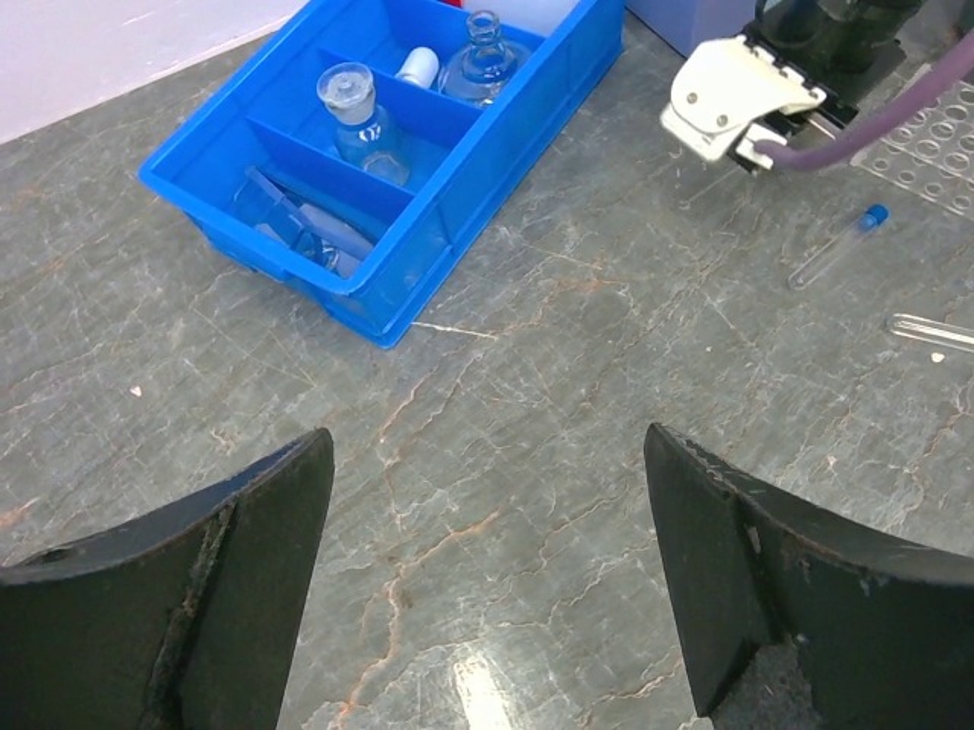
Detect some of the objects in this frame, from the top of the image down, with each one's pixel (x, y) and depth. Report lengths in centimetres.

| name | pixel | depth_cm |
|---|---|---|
| white plastic bottle | [420, 69] | 48.2 |
| clear glass bottle | [477, 73] | 42.6 |
| clear glass bottle | [367, 137] | 42.3 |
| metal perforated plate | [930, 157] | 41.6 |
| blue plastic bin | [466, 160] | 36.9 |
| test tube with blue cap | [874, 216] | 39.8 |
| clear plastic tube | [951, 336] | 36.8 |

